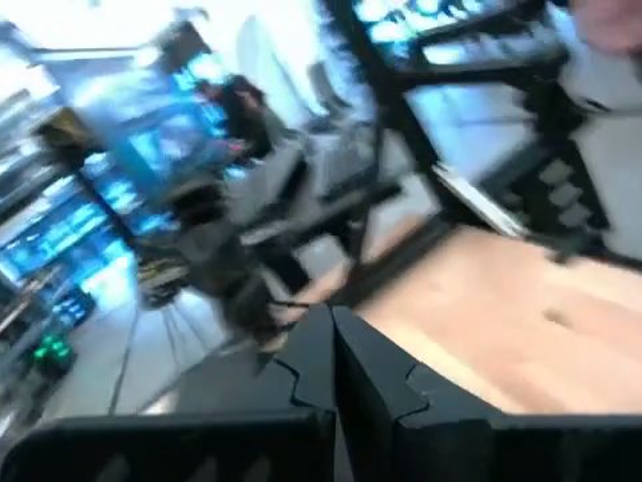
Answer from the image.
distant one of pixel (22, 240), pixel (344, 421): Pixel (22, 240).
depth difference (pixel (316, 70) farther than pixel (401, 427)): 381.2 centimeters.
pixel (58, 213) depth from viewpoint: 419.2 centimeters.
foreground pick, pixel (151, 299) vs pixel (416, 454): Pixel (416, 454).
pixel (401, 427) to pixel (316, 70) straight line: 411.3 centimeters.
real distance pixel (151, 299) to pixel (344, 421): 42.2 centimeters.
